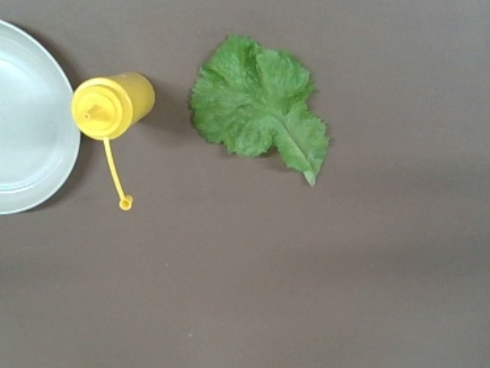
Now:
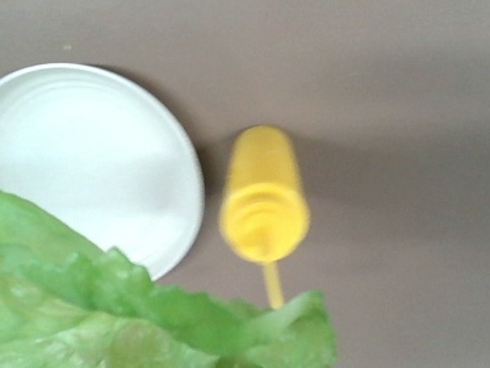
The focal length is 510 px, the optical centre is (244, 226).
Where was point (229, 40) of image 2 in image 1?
[103, 3]
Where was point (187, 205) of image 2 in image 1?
[70, 138]
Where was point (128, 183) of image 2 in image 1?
[24, 119]
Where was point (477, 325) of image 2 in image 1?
[321, 251]
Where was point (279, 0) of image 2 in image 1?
out of view
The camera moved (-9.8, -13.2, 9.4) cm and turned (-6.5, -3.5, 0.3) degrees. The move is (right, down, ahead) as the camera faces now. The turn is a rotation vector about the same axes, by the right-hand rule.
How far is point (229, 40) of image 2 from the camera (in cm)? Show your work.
Same point in image 1: (103, 3)
Lens distortion: small
Without the rotation = (103, 3) rotated by (6.5, 3.5, -0.3) degrees = (127, -65)
Disparity in y = -65 - 40 = -105 px
Pixels from centre = -65 - 226 = -291 px
Depth = (focal length * move down - pixels from centre * move ahead) / disparity = (510 * (-13.2) - (-291) * 9.4) / (-105) = (-6732 - (-2735.4)) / (-105) = -3996.6 / (-105) = 38.1 cm
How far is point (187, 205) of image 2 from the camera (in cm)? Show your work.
Same point in image 1: (70, 138)
Lens distortion: small
Without the rotation = (70, 138) rotated by (6.5, 3.5, -0.3) degrees = (99, 80)
Disparity in y = 80 - 205 = -125 px
Pixels from centre = 80 - 226 = -146 px
Depth = (focal length * move down - pixels from centre * move ahead) / disparity = (510 * (-13.2) - (-146) * 9.4) / (-125) = (-6732 - (-1372.4)) / (-125) = -5359.6 / (-125) = 42.9 cm
